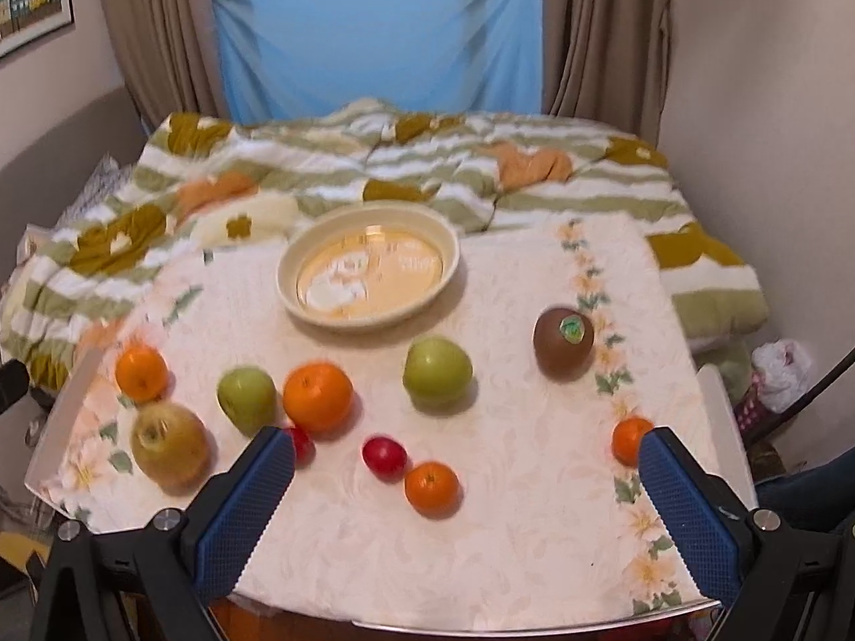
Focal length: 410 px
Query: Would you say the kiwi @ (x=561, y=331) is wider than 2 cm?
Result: Yep.
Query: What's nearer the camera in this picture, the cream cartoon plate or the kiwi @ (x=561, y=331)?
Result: kiwi
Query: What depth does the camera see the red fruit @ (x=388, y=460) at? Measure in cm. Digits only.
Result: 27.5
